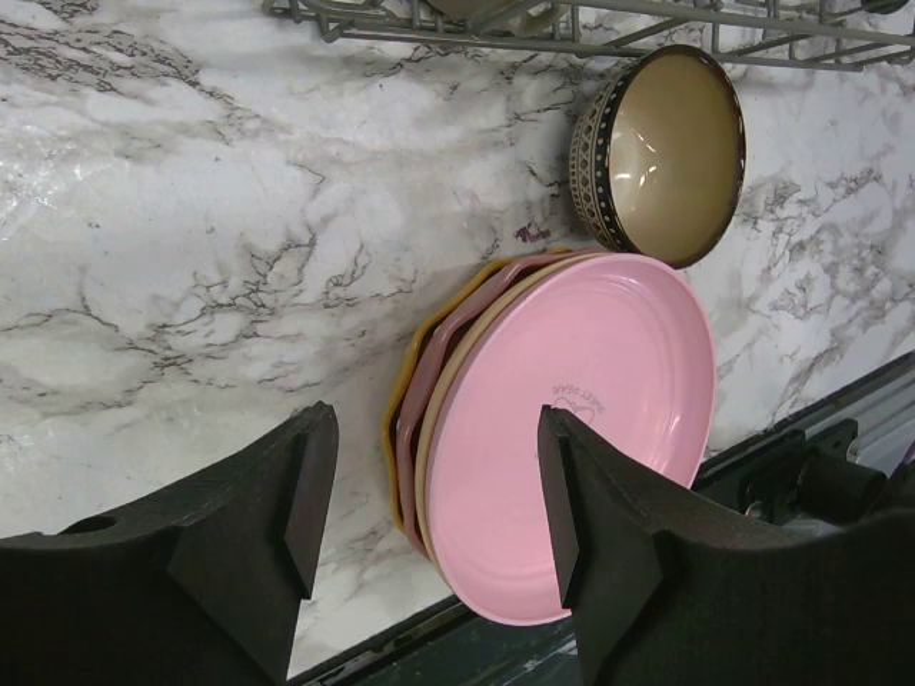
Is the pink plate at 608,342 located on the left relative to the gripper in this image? No
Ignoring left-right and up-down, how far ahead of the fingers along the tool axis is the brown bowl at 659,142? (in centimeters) Still 22.8 centimeters.
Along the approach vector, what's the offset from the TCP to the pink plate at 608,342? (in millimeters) 115 millimeters or so.
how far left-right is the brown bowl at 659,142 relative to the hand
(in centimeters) Something like 12.5 centimeters right.
